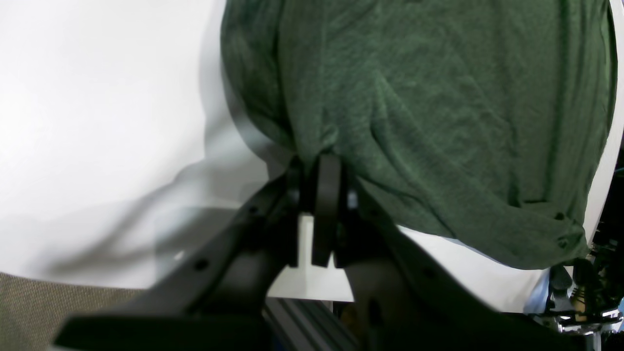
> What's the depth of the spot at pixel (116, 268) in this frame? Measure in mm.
It's about 122 mm away.
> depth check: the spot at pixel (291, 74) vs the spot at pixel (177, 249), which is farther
I'd go with the spot at pixel (177, 249).
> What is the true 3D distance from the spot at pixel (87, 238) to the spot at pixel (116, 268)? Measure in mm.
Just about 19 mm.
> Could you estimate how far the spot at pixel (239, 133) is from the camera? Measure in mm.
137 mm, roughly.
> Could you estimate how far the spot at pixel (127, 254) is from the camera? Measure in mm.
Estimated at 123 mm.
